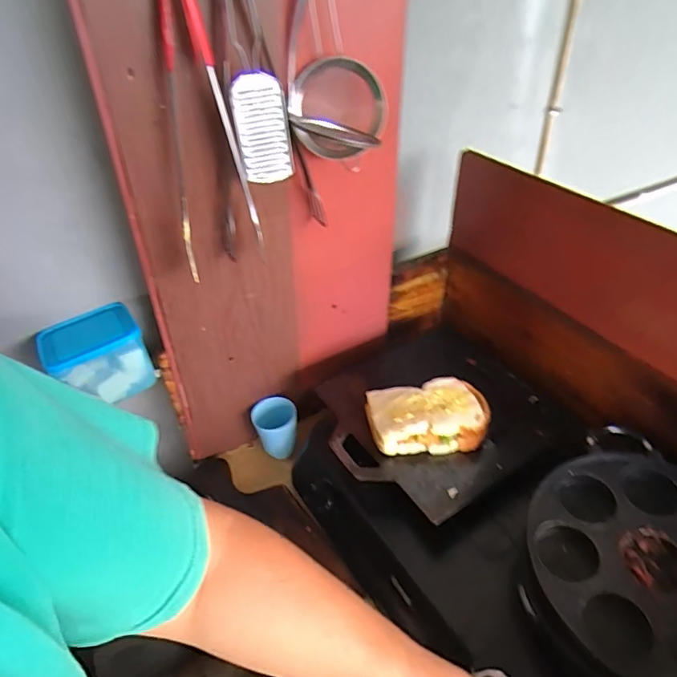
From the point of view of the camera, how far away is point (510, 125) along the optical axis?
1.07 metres

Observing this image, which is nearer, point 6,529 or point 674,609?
point 6,529

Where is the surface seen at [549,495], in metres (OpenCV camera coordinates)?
(0.269, 0.200, 0.651)

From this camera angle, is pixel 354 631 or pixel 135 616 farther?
pixel 354 631

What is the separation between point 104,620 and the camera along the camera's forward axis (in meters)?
0.33

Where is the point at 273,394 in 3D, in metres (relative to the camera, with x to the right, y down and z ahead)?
(-0.116, 0.100, 0.919)

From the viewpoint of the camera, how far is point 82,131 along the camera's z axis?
0.63 m

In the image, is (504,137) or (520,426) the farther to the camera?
(504,137)

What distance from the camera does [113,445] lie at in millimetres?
334

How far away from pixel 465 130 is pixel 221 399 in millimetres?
692

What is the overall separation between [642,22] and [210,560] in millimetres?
1345

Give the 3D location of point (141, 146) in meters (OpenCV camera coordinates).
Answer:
(-0.234, -0.228, 0.607)

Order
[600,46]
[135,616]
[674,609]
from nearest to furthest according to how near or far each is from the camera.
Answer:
[135,616]
[674,609]
[600,46]

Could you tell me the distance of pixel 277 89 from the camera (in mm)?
584

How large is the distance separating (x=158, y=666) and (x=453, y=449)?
932mm

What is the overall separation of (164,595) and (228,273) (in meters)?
0.46

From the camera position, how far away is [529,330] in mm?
850

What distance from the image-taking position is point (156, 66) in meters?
0.54

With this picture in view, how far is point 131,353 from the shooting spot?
0.73 meters

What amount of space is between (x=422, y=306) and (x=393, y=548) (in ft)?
1.61

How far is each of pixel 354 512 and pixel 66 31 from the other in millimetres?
681

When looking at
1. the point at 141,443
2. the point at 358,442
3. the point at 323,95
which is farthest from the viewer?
the point at 358,442

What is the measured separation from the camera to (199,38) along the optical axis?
0.53 m
